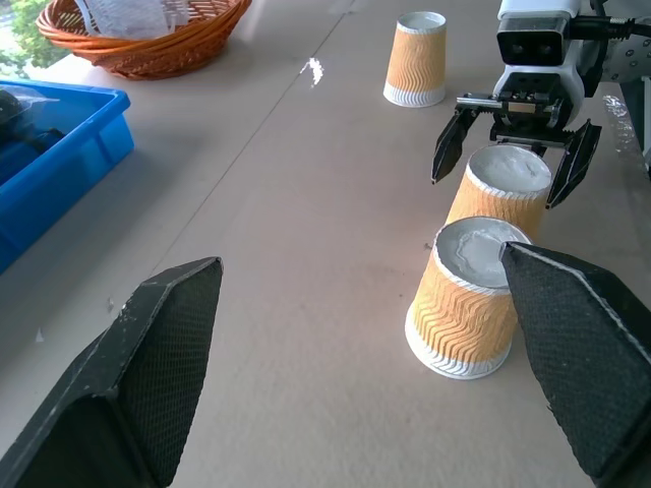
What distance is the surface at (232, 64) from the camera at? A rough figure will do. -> approximately 55 cm
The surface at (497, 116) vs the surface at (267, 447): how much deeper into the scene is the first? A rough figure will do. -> approximately 8 cm
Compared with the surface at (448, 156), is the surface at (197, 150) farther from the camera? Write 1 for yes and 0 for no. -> 1
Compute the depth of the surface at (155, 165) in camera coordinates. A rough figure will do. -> approximately 41 cm
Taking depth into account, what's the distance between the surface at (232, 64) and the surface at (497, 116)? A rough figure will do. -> approximately 38 cm
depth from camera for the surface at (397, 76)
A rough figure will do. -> approximately 44 cm
